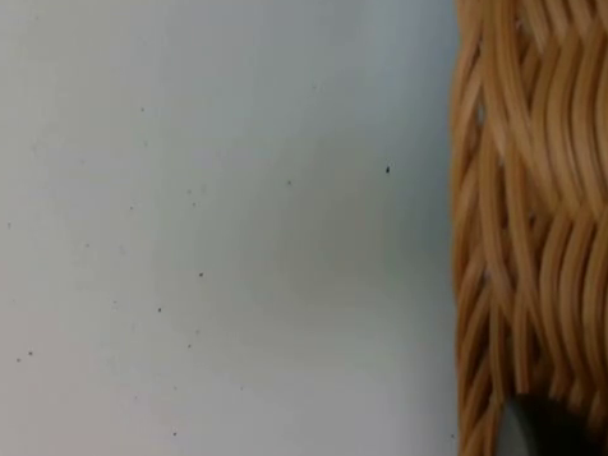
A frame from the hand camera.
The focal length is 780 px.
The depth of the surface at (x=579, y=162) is 0.107 m.
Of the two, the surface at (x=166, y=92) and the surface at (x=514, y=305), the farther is the surface at (x=166, y=92).
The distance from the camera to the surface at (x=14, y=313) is 0.177 m.
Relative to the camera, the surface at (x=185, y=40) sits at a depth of 0.192 m.
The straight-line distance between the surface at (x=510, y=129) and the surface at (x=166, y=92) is 0.098 m.
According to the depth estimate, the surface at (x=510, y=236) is 0.123 m from the camera.
